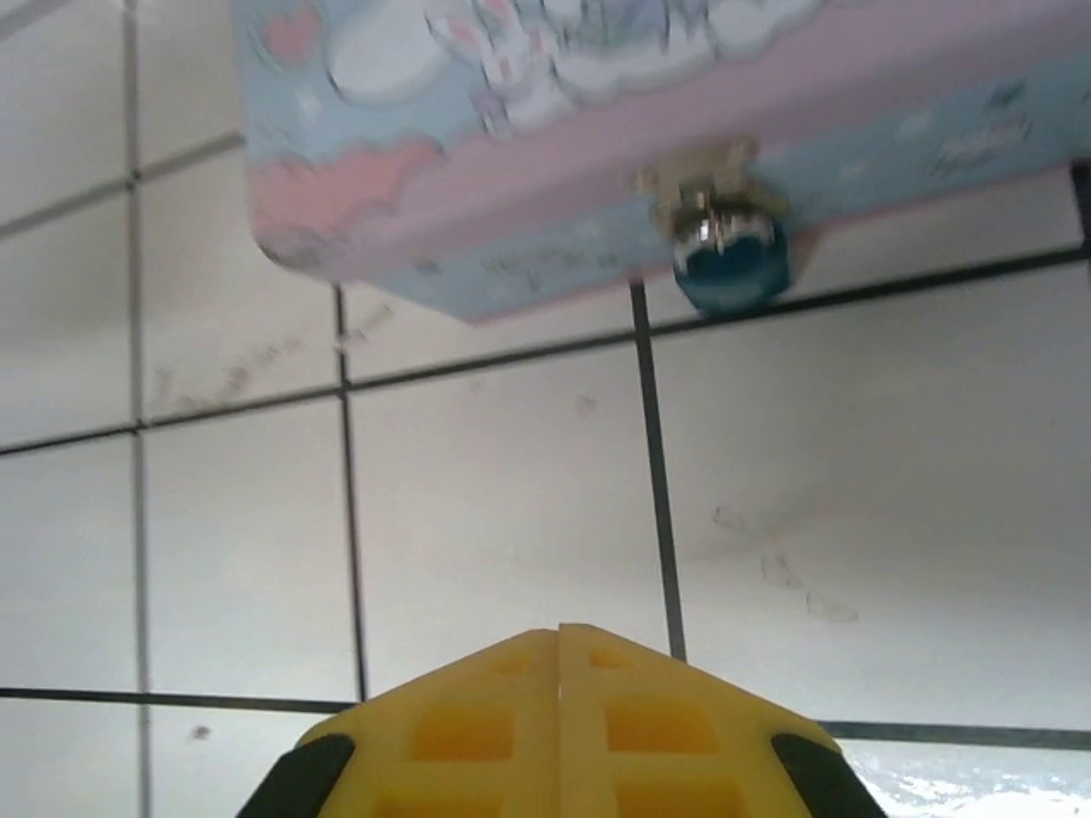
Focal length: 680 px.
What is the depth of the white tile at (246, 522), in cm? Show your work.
True span ≈ 9.5 cm
Endpoints: (242, 416), (253, 696)
Span in the image = √((253 - 242)² + (696 - 416)²) = 280 px
Depth = focal length × true span / span in the image = 680 × 9.5 / 280 = 23.1 cm
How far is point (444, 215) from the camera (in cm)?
12.0
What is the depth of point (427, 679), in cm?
7.5
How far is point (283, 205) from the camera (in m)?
0.134
